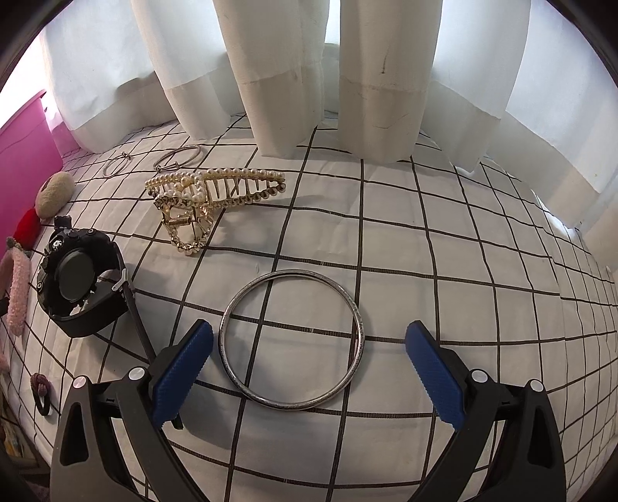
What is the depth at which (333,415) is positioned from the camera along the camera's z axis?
93 mm

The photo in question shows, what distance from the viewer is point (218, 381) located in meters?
0.100

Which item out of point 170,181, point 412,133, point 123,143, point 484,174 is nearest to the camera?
point 170,181

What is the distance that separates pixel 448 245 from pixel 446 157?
0.394 ft

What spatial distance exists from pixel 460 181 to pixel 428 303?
0.136m

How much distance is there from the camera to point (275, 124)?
0.534 ft

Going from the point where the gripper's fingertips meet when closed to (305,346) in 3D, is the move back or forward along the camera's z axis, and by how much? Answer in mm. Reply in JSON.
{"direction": "back", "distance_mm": 19}

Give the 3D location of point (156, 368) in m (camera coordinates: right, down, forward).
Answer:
(-0.057, 0.039, 0.068)

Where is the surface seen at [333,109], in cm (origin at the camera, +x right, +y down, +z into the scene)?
(2.7, -18.2, 23.8)

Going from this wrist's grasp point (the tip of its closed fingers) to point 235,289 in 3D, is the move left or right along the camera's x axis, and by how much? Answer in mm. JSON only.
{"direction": "left", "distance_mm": 42}

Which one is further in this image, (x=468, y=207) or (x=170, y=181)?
(x=468, y=207)

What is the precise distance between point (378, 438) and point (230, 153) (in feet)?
0.778

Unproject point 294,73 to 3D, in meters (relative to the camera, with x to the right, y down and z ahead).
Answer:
(-0.012, -0.144, 0.138)

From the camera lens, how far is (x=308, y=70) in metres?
0.148

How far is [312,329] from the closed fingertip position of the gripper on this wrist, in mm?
15

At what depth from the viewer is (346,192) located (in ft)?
0.542

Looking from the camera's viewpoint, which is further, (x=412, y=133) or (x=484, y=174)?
(x=484, y=174)

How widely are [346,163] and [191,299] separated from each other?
155mm

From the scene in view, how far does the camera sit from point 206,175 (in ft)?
0.443

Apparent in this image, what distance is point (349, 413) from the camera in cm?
9.3

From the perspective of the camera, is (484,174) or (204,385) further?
(484,174)

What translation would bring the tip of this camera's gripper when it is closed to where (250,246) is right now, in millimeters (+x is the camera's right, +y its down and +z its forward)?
(-37, -46, 10)

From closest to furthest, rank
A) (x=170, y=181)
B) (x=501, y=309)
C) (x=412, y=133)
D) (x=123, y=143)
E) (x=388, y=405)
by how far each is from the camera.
(x=388, y=405) < (x=501, y=309) < (x=170, y=181) < (x=412, y=133) < (x=123, y=143)

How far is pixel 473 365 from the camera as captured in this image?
0.101 metres

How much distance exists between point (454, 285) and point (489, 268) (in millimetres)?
39

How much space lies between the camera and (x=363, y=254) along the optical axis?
138mm

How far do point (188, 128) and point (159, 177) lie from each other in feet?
0.327
